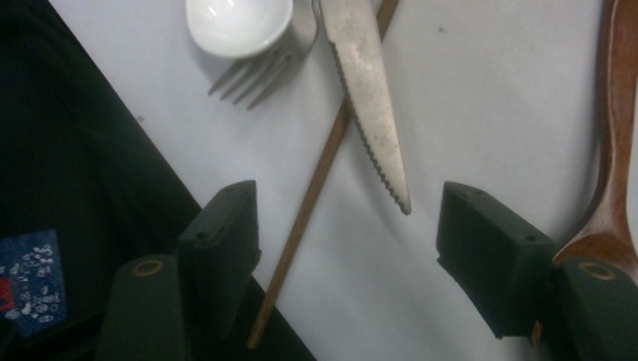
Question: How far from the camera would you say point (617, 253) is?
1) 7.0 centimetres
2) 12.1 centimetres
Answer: 2

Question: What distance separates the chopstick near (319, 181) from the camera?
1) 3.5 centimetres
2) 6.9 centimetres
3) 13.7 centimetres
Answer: 3

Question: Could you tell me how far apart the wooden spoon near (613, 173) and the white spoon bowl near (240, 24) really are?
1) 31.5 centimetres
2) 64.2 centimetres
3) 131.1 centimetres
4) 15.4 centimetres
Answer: 4

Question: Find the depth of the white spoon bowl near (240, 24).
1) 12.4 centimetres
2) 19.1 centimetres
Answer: 1

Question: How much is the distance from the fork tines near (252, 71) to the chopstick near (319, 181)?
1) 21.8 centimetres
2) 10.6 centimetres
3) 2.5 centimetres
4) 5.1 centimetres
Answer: 4

